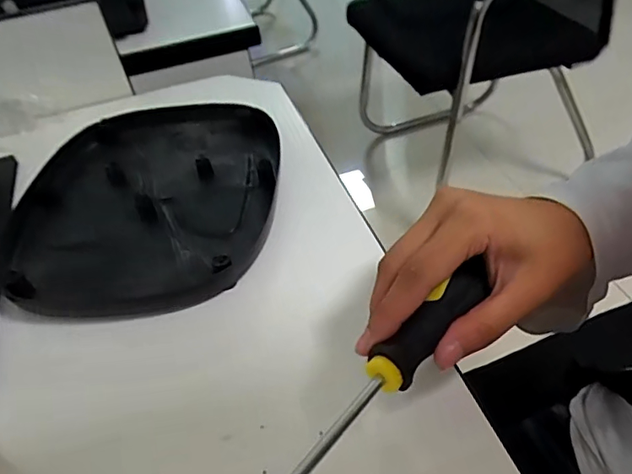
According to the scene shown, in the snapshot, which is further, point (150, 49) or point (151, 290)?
point (150, 49)

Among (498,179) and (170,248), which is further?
(498,179)

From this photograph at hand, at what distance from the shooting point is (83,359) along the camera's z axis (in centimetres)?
30.8

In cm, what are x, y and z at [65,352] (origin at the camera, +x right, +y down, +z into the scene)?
(-14.6, 6.7, 31.9)

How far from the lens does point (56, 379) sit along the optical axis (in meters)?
0.305

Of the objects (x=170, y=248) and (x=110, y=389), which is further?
(x=170, y=248)

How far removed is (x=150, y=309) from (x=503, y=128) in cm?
142.4

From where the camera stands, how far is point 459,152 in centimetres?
152.2

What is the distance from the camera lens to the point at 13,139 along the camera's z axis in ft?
1.599

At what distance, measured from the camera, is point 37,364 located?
32.2 centimetres

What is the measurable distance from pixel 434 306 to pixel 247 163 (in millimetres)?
223

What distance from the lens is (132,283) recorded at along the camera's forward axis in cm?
35.0

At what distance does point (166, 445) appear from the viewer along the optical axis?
26.2 centimetres

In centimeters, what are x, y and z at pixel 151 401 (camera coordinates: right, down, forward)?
(-8.5, 8.5, 28.0)

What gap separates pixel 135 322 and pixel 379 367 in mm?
166

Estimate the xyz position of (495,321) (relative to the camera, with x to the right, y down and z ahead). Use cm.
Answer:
(8.3, 3.9, 24.1)

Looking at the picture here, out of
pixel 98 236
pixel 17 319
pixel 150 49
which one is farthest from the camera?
pixel 150 49

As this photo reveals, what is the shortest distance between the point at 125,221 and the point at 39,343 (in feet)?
0.341

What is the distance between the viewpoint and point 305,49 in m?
2.544

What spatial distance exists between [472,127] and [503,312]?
136.6 centimetres

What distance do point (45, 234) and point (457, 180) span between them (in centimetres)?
134.1

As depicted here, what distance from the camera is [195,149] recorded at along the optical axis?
446 millimetres

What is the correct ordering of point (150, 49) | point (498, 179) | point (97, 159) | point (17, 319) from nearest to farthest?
1. point (17, 319)
2. point (97, 159)
3. point (150, 49)
4. point (498, 179)
